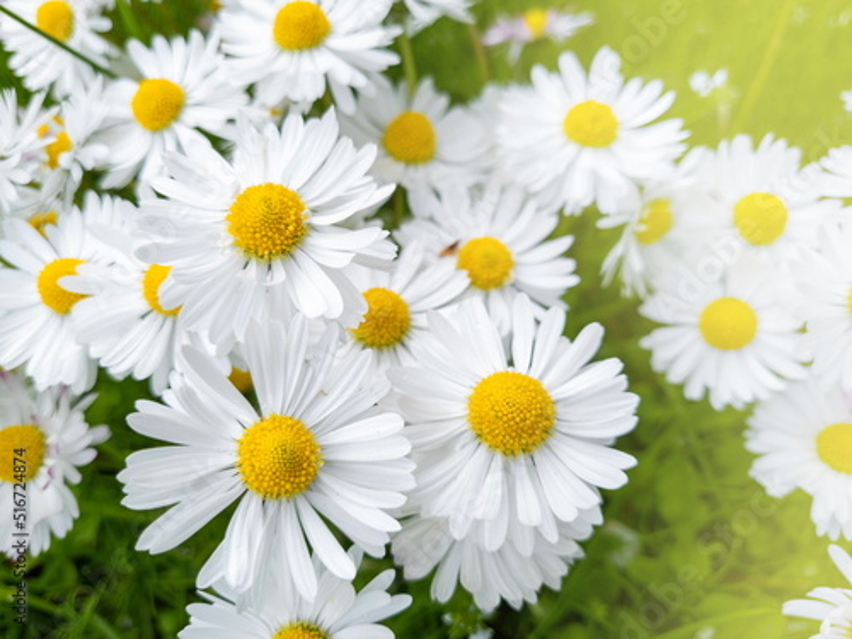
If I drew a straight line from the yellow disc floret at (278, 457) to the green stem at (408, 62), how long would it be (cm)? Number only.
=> 6.0
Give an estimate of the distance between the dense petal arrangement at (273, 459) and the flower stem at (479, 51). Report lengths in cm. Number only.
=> 8.1
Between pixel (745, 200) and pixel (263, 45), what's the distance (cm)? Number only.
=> 5.5
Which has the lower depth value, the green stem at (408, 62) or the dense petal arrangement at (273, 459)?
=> dense petal arrangement
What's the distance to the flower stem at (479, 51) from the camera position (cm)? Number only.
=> 16.5
